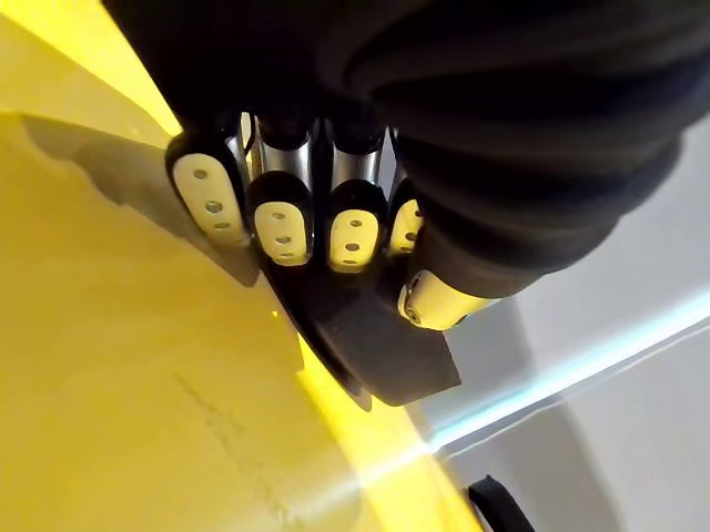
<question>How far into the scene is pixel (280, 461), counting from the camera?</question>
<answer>The depth is 7.0 cm.</answer>
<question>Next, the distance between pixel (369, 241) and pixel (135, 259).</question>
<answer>Straight line: 5.7 cm.</answer>
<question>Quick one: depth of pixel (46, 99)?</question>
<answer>The depth is 6.2 cm.</answer>
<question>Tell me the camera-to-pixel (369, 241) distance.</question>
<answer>I'd estimate 9.7 cm.</answer>
